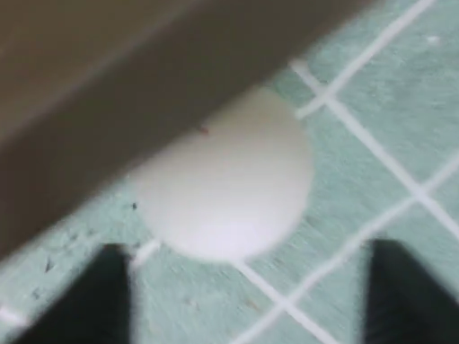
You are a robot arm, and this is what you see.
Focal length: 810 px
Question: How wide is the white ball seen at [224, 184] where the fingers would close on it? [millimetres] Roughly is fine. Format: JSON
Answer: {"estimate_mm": 37}

